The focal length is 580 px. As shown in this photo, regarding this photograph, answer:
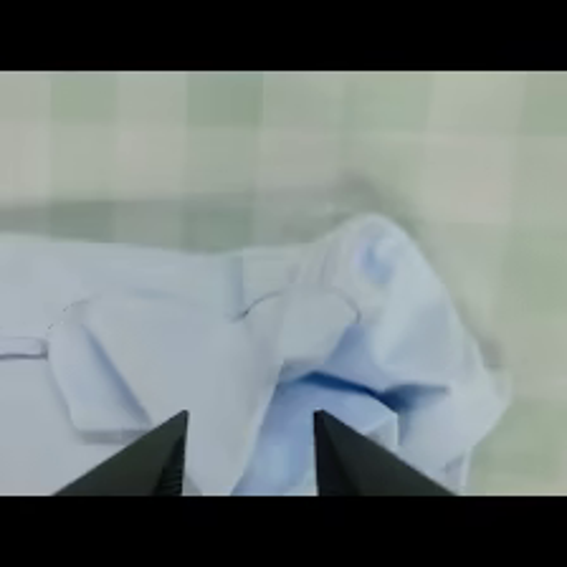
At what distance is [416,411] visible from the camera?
253 mm

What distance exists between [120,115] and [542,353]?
0.236 m

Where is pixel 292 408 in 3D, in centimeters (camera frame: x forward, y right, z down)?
(24.9, 2.0, 4.0)

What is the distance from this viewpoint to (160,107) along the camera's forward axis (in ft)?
0.965

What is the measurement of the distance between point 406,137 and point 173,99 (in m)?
0.116

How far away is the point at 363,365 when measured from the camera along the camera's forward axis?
244 mm

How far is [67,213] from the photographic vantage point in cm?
31.7

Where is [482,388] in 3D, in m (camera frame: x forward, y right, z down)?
(0.259, 0.105, 0.032)

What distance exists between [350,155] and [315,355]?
0.099m

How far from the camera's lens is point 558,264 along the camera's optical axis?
25.6 cm

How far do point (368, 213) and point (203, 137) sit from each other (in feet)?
0.296

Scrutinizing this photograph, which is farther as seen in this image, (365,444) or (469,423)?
(469,423)

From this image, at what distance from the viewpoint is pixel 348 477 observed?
6.14 inches

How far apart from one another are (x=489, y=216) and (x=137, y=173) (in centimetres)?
17.3

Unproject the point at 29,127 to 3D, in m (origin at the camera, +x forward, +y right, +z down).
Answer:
(0.315, -0.117, -0.102)

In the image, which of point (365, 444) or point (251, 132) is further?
point (251, 132)

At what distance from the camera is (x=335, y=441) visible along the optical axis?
16.8cm

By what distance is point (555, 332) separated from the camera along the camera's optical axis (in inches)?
10.26

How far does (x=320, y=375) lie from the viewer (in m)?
0.251

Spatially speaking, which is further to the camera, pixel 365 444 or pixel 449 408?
pixel 449 408

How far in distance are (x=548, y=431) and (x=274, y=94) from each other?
0.203 meters
